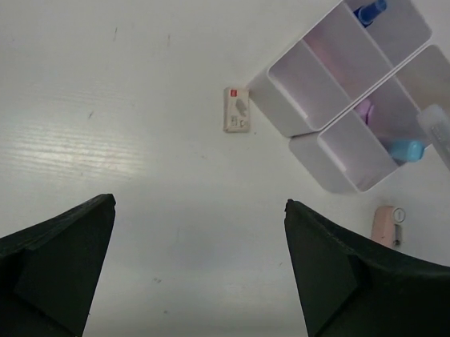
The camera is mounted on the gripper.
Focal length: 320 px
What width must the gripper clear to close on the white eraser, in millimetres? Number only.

33

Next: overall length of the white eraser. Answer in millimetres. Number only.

56

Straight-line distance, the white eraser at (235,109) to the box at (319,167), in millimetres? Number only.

132

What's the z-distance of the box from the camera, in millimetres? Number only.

406

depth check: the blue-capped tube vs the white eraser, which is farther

white eraser

